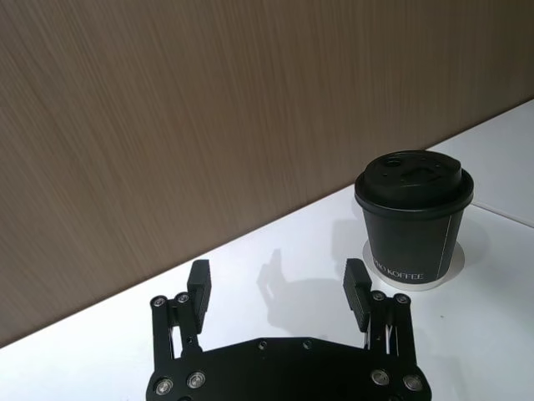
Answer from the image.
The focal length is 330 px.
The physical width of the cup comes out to 82 mm.
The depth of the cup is 222 mm.
